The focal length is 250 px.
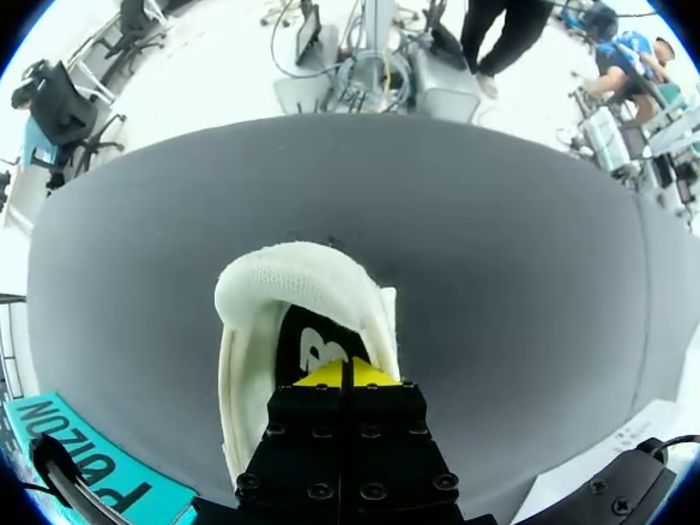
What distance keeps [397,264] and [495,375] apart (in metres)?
0.122

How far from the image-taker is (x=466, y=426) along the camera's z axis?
158mm

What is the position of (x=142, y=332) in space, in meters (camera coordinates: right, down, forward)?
(-0.198, 0.066, 0.174)

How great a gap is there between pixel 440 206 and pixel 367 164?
6.6 centimetres

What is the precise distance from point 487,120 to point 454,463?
139.7 centimetres

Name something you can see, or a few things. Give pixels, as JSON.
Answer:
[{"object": "shoe", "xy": [266, 294]}, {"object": "black insole", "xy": [309, 344]}]

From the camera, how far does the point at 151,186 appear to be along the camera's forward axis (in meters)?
0.194

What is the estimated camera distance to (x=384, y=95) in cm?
82.4

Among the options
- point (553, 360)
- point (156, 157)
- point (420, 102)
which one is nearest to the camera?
point (553, 360)

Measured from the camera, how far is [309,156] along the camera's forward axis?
0.191m

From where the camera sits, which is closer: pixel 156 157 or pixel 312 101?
pixel 156 157

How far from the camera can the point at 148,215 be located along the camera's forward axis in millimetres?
190

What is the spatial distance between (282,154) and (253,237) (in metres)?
0.074

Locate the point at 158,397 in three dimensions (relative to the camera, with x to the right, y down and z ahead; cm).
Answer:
(-18.3, 12.9, 16.4)

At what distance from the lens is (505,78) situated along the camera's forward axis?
1067 millimetres

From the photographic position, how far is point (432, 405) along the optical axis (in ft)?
0.532

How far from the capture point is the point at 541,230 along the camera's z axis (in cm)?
17.8
